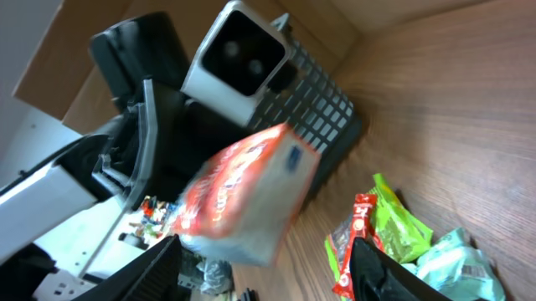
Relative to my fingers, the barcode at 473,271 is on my right.
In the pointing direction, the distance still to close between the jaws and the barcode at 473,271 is 0.120 metres.
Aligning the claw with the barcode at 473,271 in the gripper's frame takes 0.204 metres to the right and 0.147 metres down.
